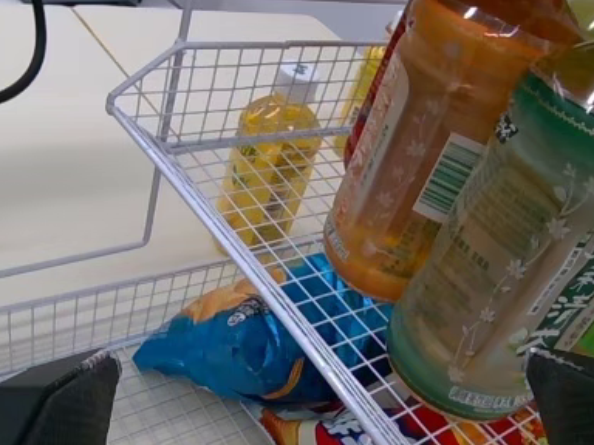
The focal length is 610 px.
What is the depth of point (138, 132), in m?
0.249
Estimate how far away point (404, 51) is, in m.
0.198
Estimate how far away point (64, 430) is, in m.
0.077
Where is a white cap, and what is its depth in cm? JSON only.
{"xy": [299, 81], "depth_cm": 37.9}
